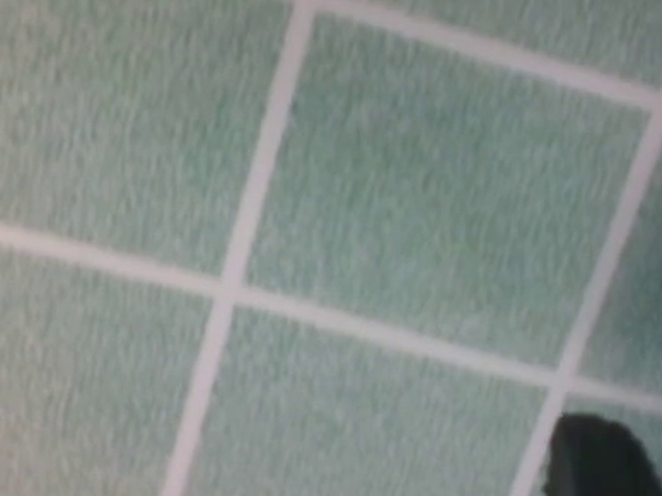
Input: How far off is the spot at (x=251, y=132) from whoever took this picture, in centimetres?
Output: Approx. 15.6 centimetres.
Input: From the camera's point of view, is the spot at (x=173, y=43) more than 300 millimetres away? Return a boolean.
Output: False
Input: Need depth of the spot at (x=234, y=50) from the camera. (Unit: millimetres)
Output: Approx. 153 millimetres.
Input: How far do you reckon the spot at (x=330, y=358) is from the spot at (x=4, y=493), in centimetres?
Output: Approx. 5.9 centimetres.
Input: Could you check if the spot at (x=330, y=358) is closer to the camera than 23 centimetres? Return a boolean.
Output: True
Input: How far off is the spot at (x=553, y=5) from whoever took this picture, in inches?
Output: Approx. 5.8 inches.
